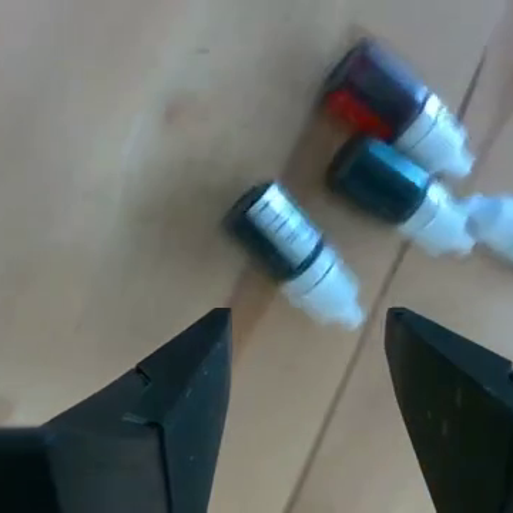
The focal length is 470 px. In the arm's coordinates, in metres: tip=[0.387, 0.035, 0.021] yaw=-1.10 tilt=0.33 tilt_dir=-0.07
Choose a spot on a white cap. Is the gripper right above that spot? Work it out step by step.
White cap: pixel (321, 291)
Going straight down, the gripper lands at: (292, 310)
Offset right in the image ≈ 0.005 m
Offset up in the image ≈ 0.008 m
Image right, in the arm's axes = (cos(yaw), sin(yaw)) = (cos(-1.10), sin(-1.10)) = (0.454, -0.891)
Image up, in the arm's axes = (-sin(yaw), cos(yaw)) = (0.891, 0.454)
Move = offset right · image right + offset up · image up = 0.005 · (0.454, -0.891) + 0.008 · (0.891, 0.454) = (0.009, -0.001) m
Goal = tip + move = (0.387, 0.035) + (0.009, -0.001) = (0.396, 0.034) m
Length of the move = √(0.009² + (-0.001)²) = 0.009 m
Lined up (within 0.02 m)? 0.009 < 0.02, so yes
